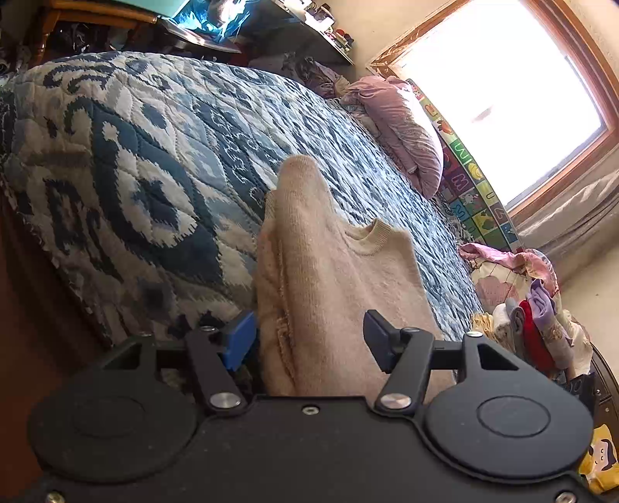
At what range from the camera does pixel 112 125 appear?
0.621 ft

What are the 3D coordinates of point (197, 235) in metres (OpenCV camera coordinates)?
(-0.086, -0.011, 0.207)

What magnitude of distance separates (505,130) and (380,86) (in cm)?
112.8

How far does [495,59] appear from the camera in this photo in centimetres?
138.0

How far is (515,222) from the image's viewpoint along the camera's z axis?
5.687 ft

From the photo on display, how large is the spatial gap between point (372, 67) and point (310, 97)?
48.83 inches

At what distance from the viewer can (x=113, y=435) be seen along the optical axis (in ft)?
0.137

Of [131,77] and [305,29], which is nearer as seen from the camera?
[131,77]

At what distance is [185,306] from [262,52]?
6.542 ft

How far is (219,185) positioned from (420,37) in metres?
2.023

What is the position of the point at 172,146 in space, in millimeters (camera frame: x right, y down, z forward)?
(-126, -94, 229)

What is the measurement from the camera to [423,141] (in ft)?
4.081

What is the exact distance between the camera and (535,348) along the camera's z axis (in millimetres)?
599

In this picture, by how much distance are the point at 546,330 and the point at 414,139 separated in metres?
1.014

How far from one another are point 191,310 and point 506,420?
0.643 feet

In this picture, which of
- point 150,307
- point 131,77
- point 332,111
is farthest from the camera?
point 332,111

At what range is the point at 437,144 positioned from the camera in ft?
4.444

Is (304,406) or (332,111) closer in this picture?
(304,406)

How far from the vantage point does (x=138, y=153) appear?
0.651 feet

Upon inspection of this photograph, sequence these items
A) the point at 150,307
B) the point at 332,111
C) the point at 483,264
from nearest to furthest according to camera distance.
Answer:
the point at 150,307
the point at 332,111
the point at 483,264

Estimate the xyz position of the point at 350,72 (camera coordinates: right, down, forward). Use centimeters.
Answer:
(27.0, -122.2, 170.7)

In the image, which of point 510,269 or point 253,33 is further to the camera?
point 253,33

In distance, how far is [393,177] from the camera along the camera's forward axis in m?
1.058
